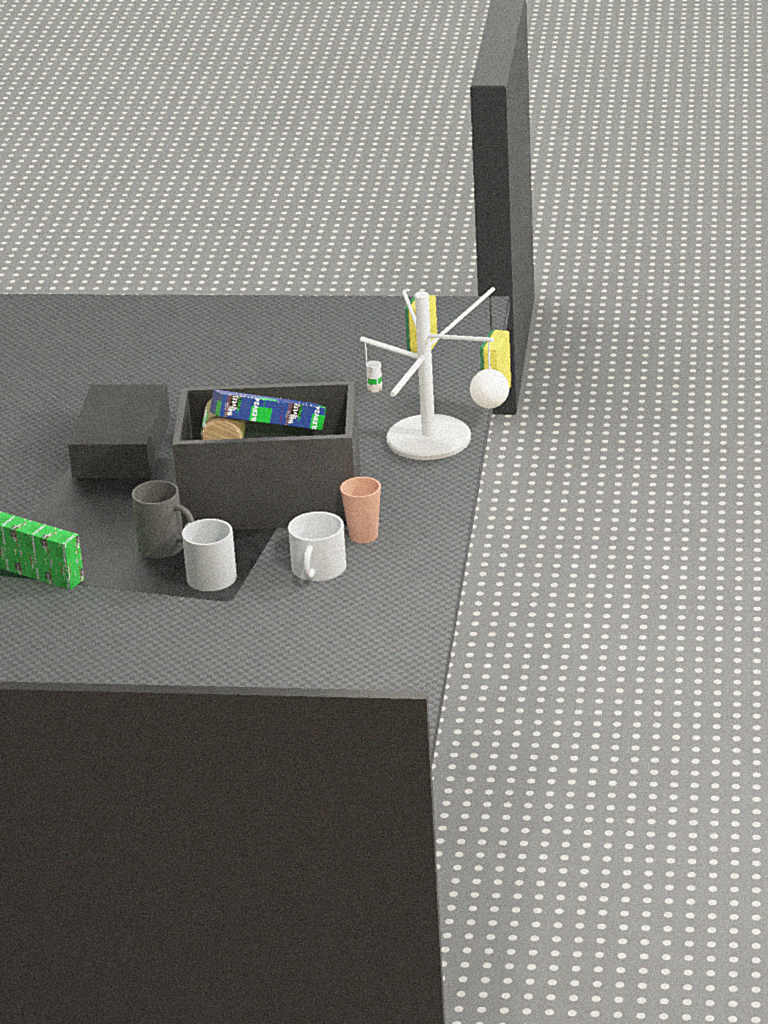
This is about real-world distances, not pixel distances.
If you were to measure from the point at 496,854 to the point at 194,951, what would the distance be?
951 mm

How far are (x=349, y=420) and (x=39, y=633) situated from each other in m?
0.640

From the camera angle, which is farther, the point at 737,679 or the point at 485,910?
the point at 737,679

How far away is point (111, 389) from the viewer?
5073 millimetres

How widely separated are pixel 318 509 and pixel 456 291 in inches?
96.20

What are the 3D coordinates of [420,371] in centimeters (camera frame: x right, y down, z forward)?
(6.4, -24.6, 491.3)

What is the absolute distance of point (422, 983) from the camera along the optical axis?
168.76 inches

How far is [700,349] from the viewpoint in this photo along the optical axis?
22.192 ft

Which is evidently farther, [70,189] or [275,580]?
[70,189]

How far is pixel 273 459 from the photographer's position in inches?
184.71

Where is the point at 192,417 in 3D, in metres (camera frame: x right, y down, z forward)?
(-0.332, -0.164, 4.868)

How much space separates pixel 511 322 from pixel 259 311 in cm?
107.9

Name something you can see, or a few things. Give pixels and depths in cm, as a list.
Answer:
- battery (374, 376): 491.3 cm
- mug (209, 554): 456.3 cm

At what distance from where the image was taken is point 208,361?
5.299 meters

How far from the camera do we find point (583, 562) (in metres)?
5.961

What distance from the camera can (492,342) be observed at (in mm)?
4934

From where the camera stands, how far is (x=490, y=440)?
6435mm

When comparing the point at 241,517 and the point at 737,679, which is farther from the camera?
the point at 737,679
